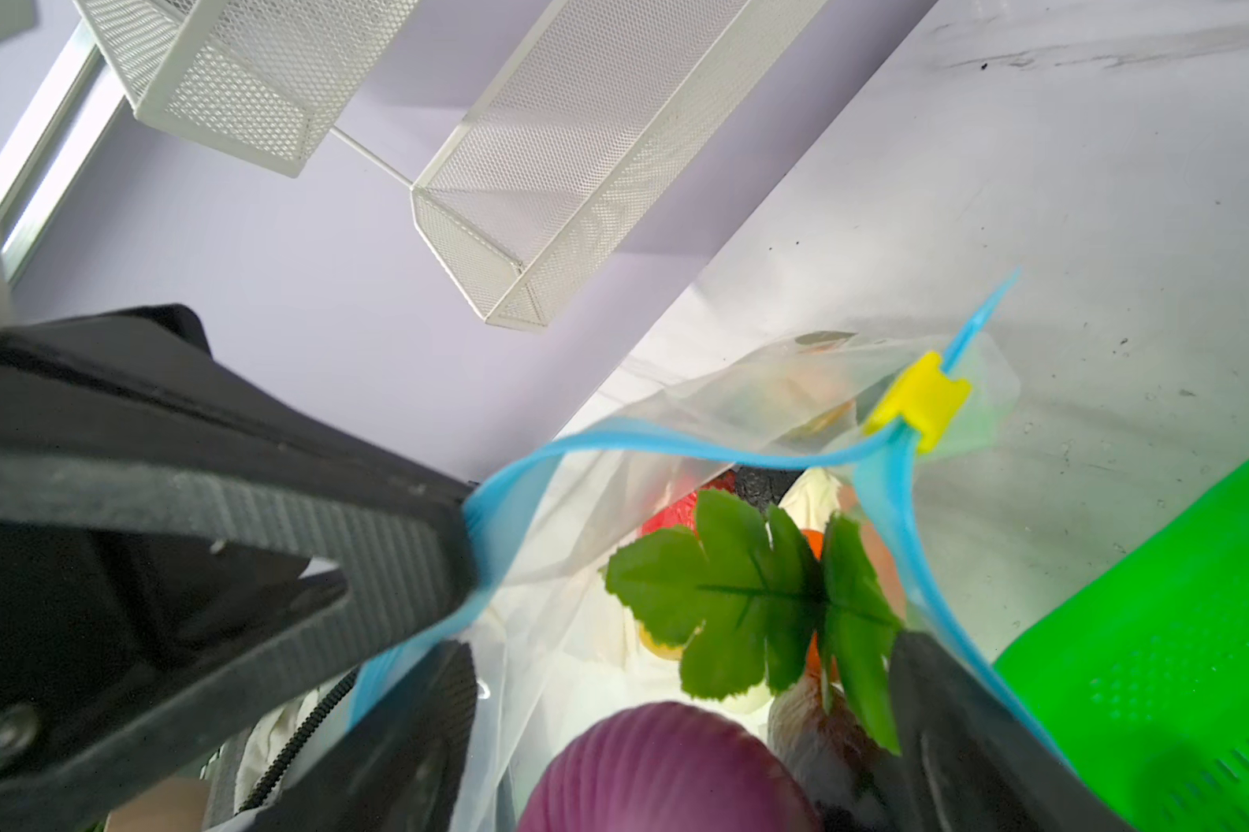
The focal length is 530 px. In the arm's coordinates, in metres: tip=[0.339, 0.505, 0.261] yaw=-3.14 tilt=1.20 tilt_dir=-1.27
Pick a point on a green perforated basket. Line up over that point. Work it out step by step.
Green perforated basket: pixel (1228, 684)
Where the gripper would land: (698, 668)
Offset right in the picture ≈ 0.095 m
Offset up in the picture ≈ 0.009 m (as if seen from straight overhead; perspective puts the point's pixel below the landing spot)
Picture right, in the arm's axes = (cos(yaw), sin(yaw)) = (cos(-3.14), sin(-3.14)) = (-1.000, -0.002)
Picture up, in the arm's axes = (-sin(yaw), cos(yaw)) = (0.002, -1.000)
Move = offset right × picture right + offset up × picture up = 0.095 × (-1.000, -0.002) + 0.009 × (0.002, -1.000) = (-0.095, -0.009) m
Goal = tip + move = (0.339, 0.505) + (-0.095, -0.009) = (0.244, 0.496) m
Length of the move = √((-0.095)² + (-0.009)²) = 0.095 m
Lined up before the move (within 0.02 m)? 0.095 ≥ 0.02, so no
